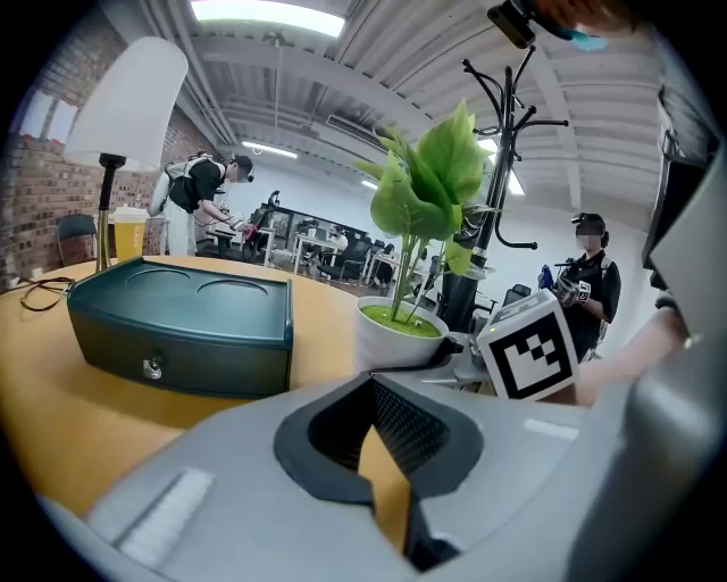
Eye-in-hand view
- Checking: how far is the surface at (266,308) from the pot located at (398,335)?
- 13.3 centimetres
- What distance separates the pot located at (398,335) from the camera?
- 14.5 centimetres
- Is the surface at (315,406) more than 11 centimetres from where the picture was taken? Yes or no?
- No
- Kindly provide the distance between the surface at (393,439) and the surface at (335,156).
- 520.9 centimetres
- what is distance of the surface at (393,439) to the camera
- 7.8 centimetres
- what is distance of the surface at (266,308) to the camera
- 16.0 centimetres
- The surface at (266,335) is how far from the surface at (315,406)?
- 7.6 centimetres
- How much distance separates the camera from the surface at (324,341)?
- 26.3 centimetres
